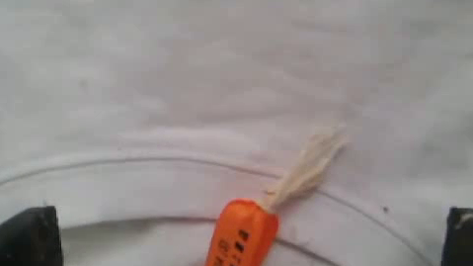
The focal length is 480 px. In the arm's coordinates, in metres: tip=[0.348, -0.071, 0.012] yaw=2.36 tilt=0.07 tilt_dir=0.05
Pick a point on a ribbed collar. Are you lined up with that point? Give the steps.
Ribbed collar: at (134, 179)
Spot straight below the gripper: (259, 199)
Error right in the image ~ -0.039 m
Error up in the image ~ -0.002 m
Image right, in the arm's axes = (cos(yaw), sin(yaw)) = (cos(2.36), sin(2.36)) = (-0.710, 0.704)
Image up, in the arm's axes = (-sin(yaw), cos(yaw)) = (-0.704, -0.710)
Move = error right * image right + error up * image up = -0.039 * (-0.710, 0.704) + (-0.002) * (-0.704, -0.710) = (0.029, -0.026) m
Target = tip + move = (0.348, -0.071) + (0.029, -0.026) = (0.377, -0.097) m
Distance to move = sqrt(0.029**2 + (-0.026)**2) = 0.039 m
Lined up (within 0.02 m)? 0.039 >= 0.02, so no
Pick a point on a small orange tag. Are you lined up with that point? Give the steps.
Small orange tag: at (237, 254)
Spot straight below the gripper: (259, 199)
Error right in the image ~ -0.006 m
Error up in the image ~ -0.017 m
Image right, in the arm's axes = (cos(yaw), sin(yaw)) = (cos(2.36), sin(2.36)) = (-0.710, 0.704)
Image up, in the arm's axes = (-sin(yaw), cos(yaw)) = (-0.704, -0.710)
Move = error right * image right + error up * image up = -0.006 * (-0.710, 0.704) + (-0.017) * (-0.704, -0.710) = (0.016, 0.008) m
Target = tip + move = (0.348, -0.071) + (0.016, 0.008) = (0.364, -0.063) m
Distance to move = sqrt(0.016**2 + 0.008**2) = 0.018 m
Lined up (within 0.02 m)? 0.018 < 0.02, so yes
